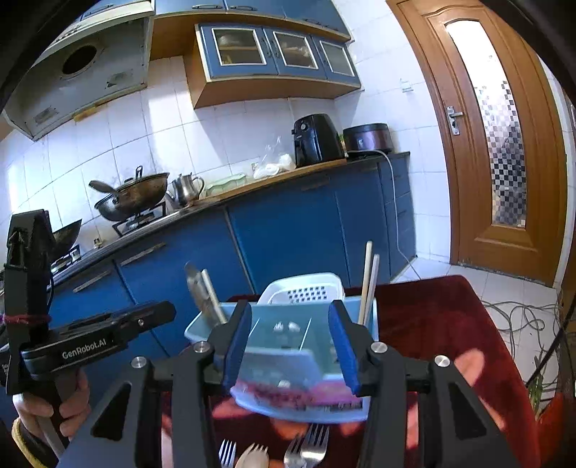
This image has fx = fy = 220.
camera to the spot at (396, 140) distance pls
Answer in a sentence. The distance between the camera and the spot at (396, 140) comes out to 48.8 in.
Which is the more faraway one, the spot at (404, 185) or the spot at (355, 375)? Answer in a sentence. Out of the spot at (404, 185) and the spot at (355, 375), the one further from the camera is the spot at (404, 185).
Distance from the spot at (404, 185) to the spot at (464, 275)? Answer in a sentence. The distance of the spot at (464, 275) from the spot at (404, 185) is about 28.3 in.
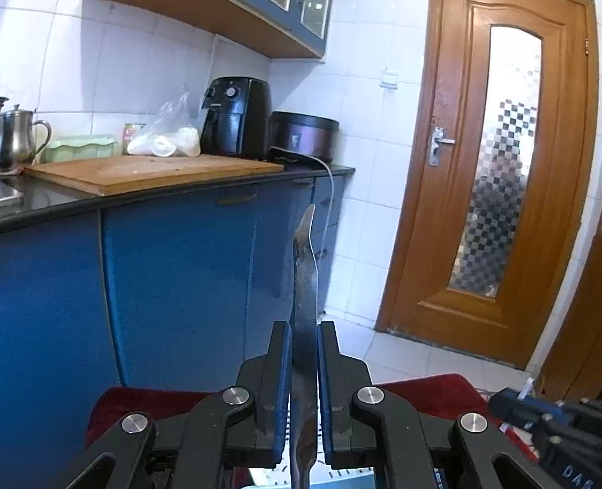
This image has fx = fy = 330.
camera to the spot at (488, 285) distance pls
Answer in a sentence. The distance between the camera and the spot at (488, 285) comes out to 54.9 in.
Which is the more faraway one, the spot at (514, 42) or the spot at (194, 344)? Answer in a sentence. Out of the spot at (514, 42) and the spot at (194, 344), the one further from the camera is the spot at (514, 42).
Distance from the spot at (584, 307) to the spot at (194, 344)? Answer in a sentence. The distance of the spot at (194, 344) from the spot at (584, 307) is about 57.6 in.
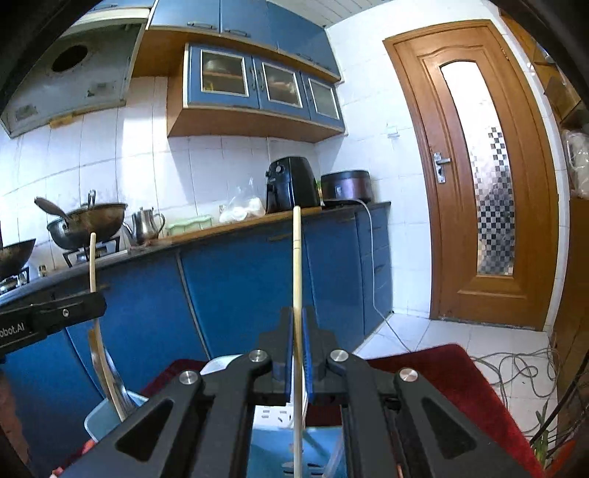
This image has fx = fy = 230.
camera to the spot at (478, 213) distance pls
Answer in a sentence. The distance between the camera and the spot at (478, 213) comes out to 37.0 in.
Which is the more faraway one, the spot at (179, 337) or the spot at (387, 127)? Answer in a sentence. Out of the spot at (179, 337) and the spot at (387, 127), the one further from the camera is the spot at (387, 127).
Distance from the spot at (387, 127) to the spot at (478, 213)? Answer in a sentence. The distance of the spot at (478, 213) from the spot at (387, 127) is about 30.0 in.
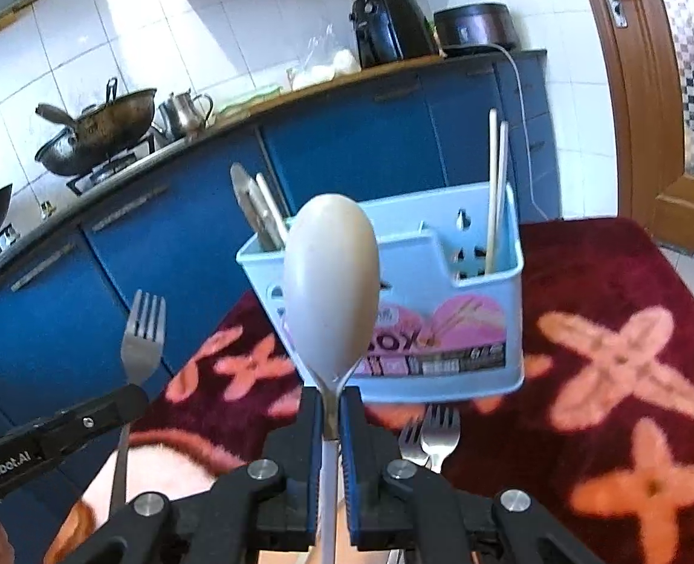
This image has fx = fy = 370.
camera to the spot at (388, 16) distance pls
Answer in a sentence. The distance between the camera and the spot at (388, 16) comes out to 37.3 in.
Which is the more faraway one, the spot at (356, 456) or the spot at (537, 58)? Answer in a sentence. Out of the spot at (356, 456) and the spot at (537, 58), the one further from the camera is the spot at (537, 58).
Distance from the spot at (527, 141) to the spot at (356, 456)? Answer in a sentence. The distance of the spot at (356, 456) from the spot at (527, 141) is about 55.5 in.
